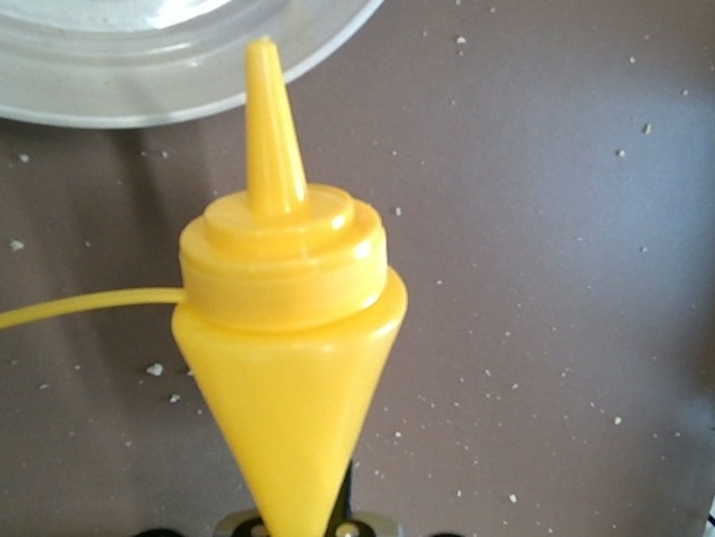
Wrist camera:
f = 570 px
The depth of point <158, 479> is 217 mm.
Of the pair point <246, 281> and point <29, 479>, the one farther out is point <29, 479>.
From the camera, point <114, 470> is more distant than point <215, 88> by 49 mm.
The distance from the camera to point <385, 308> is 107 mm.
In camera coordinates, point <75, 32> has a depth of 149 mm.
